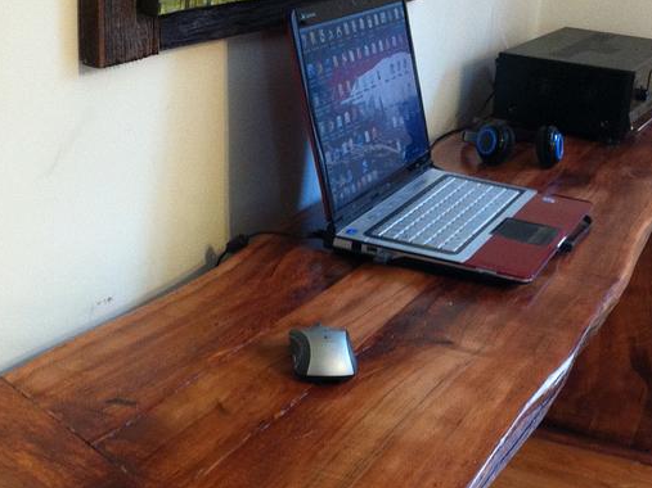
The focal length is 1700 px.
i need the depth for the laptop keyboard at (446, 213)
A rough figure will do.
About 214 centimetres.

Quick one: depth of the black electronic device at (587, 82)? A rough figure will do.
About 258 centimetres.

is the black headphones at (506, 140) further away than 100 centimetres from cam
Yep.

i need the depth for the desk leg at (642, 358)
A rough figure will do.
About 288 centimetres.

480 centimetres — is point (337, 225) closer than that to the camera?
Yep.

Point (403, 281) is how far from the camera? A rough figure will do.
About 199 centimetres.

